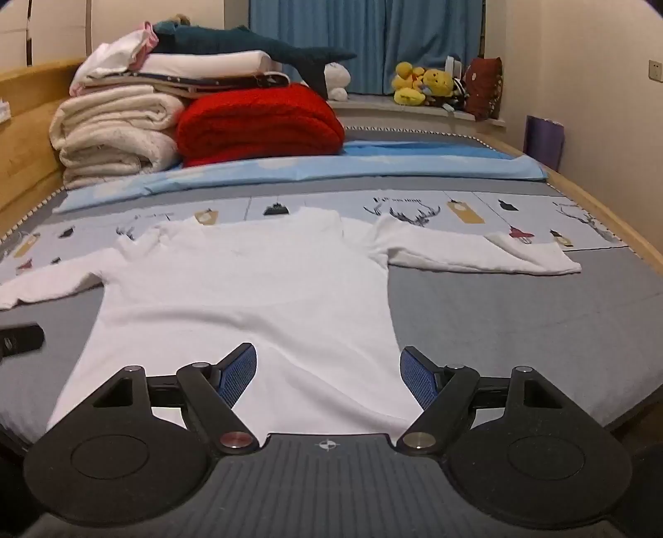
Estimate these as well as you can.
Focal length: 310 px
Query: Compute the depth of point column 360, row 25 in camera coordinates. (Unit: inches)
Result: Roughly 61.7 inches.
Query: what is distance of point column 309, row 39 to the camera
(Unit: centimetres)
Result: It's about 161.3 centimetres away.
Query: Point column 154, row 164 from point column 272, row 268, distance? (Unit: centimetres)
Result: Roughly 72.4 centimetres in a straight line.
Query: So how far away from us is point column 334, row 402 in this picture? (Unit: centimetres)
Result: About 30.3 centimetres from the camera.
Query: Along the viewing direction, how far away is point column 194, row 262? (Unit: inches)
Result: It's 20.5 inches away.
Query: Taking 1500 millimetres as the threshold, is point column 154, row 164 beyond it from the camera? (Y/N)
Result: N
